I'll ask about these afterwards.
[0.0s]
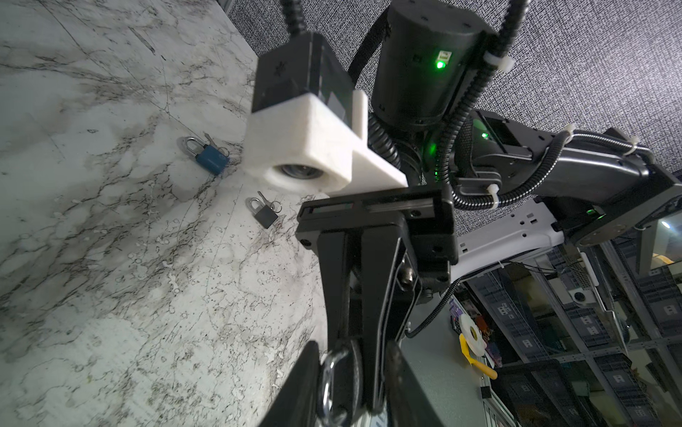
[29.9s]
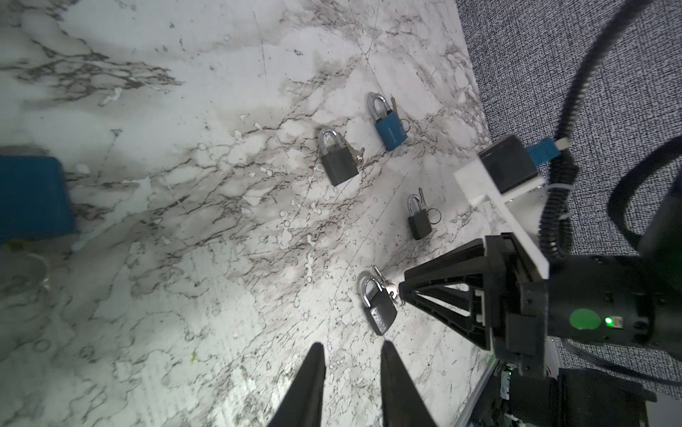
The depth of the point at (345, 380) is 20.6 cm.
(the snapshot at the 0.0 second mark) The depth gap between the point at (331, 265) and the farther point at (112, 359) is 7.3 cm.
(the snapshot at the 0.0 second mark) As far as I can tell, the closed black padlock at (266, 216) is 39.5 cm from the camera.
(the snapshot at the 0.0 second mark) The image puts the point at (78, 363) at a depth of 19.3 cm.
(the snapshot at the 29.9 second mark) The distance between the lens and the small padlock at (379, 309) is 23.0 cm.
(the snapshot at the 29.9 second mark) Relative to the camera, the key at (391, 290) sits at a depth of 25.8 cm.
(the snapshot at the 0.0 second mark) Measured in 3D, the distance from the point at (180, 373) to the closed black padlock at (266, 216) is 21.9 cm.
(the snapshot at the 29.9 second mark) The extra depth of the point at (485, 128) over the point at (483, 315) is 32.4 cm.
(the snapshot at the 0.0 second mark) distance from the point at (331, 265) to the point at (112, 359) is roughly 22.8 cm
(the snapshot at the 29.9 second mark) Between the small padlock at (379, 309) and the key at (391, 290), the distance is 3.4 cm.
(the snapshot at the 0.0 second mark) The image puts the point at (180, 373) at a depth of 23.4 cm.
